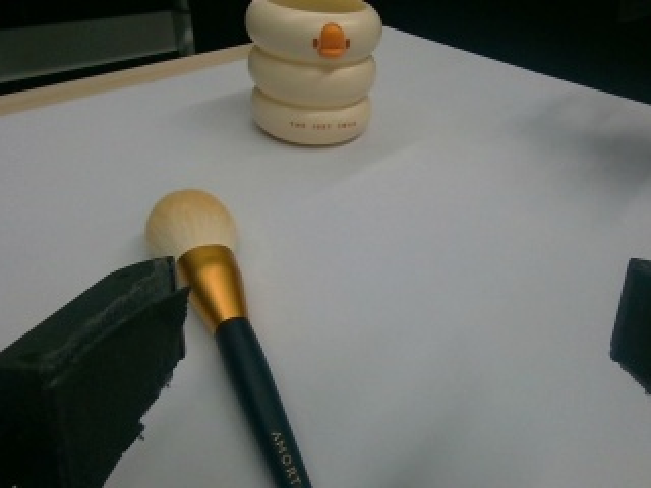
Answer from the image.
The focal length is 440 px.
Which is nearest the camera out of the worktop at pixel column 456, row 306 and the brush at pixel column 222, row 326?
brush
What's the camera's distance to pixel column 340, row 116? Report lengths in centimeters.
34.4
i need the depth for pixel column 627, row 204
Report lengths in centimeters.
33.0
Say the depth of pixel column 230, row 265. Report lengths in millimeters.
223
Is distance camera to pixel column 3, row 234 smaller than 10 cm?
no
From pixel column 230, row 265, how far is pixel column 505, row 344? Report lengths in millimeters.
145
